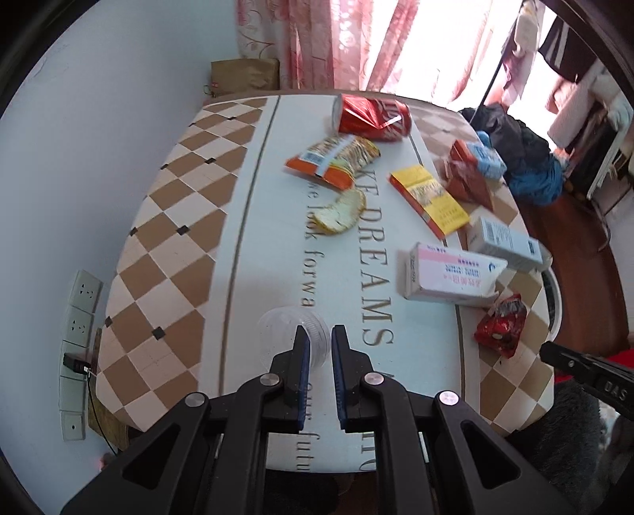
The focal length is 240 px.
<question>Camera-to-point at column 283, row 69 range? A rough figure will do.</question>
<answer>Somewhere near 76 cm.</answer>
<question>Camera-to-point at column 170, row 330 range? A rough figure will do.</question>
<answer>Somewhere near 20 cm.</answer>
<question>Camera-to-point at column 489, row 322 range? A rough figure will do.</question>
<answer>Somewhere near 20 cm.</answer>
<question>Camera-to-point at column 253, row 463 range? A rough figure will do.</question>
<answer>Somewhere near 4 cm.</answer>
